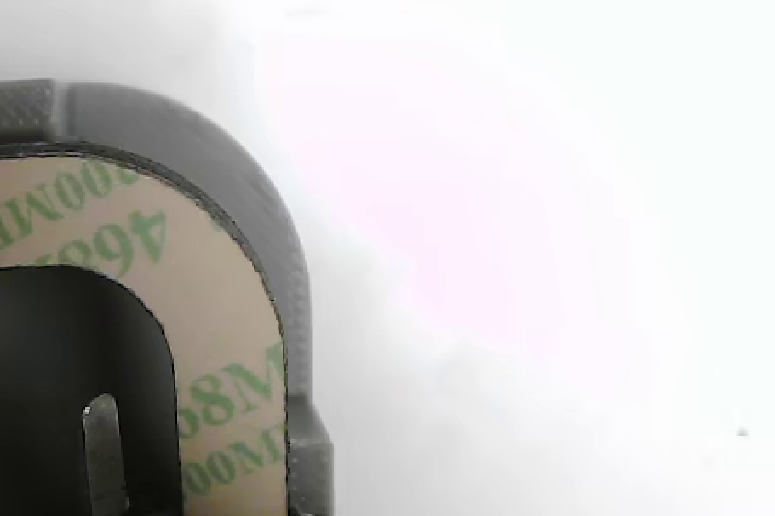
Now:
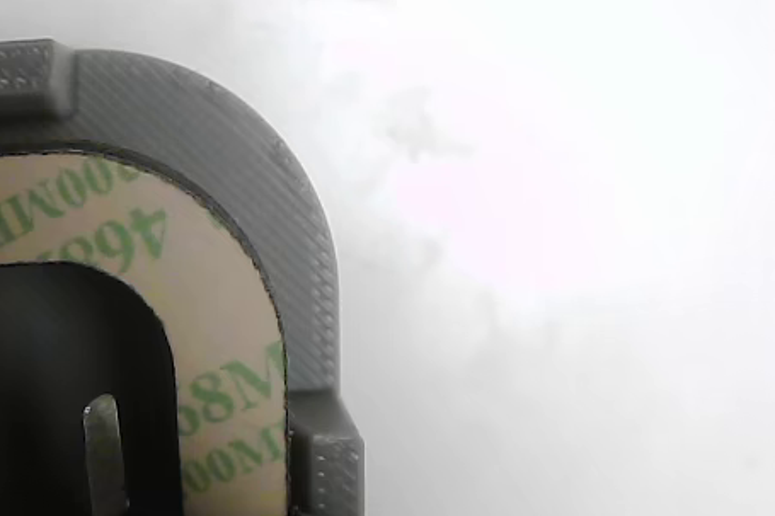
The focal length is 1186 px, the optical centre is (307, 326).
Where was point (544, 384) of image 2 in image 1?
[510, 386]
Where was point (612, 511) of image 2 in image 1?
[576, 506]
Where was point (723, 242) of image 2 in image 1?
[681, 251]
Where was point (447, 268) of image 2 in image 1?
[417, 277]
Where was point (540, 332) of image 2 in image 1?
[506, 338]
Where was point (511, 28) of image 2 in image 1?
[479, 50]
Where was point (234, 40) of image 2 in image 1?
[216, 63]
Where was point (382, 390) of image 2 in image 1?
[357, 393]
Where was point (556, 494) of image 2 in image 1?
[522, 490]
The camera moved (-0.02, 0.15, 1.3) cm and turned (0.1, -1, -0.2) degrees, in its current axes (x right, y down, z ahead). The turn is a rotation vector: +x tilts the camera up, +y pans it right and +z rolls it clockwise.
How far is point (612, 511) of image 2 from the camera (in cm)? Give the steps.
Match in image 1: (576, 506)
Lens distortion: too large to triangulate
Estimated depth ≈ 21.6 cm
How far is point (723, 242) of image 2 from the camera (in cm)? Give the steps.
Match in image 1: (681, 251)
Lens distortion: too large to triangulate
Estimated depth ≈ 20.9 cm
